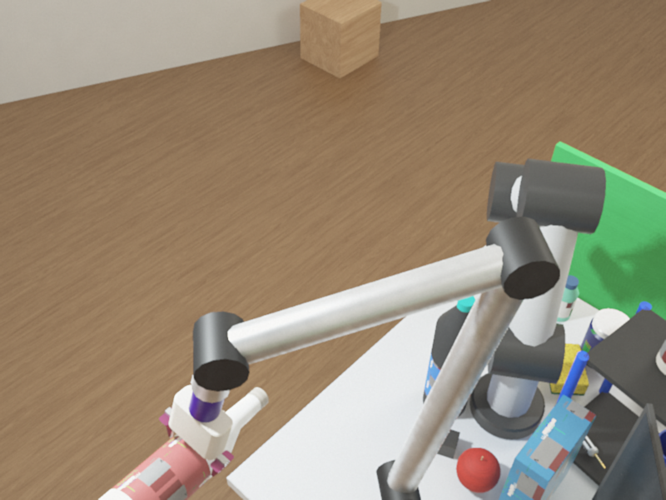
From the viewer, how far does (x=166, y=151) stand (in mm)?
3005

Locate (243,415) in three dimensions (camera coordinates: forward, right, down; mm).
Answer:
(1079, -130, 240)

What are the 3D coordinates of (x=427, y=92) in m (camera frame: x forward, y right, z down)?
(3.330, 0.424, -0.708)

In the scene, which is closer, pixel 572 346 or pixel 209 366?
pixel 209 366

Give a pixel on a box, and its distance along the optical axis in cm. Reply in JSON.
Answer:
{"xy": [549, 452], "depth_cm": 118.2}

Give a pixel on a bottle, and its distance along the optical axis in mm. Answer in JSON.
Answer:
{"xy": [181, 462], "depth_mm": 975}

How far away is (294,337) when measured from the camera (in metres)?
0.825

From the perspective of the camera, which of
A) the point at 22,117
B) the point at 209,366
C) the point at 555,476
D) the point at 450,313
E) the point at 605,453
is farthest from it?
the point at 22,117

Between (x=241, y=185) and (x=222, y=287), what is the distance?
0.527m

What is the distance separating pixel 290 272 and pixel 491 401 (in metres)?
1.227

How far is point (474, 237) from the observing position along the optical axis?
268.6 cm

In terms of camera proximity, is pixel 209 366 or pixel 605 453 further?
pixel 605 453

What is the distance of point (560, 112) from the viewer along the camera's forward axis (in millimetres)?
3238

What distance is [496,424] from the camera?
1.410 meters

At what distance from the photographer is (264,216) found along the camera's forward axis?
2.746m

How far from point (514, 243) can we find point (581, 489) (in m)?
0.763

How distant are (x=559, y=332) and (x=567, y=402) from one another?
122mm

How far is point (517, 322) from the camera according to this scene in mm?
1279

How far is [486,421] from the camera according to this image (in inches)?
55.80
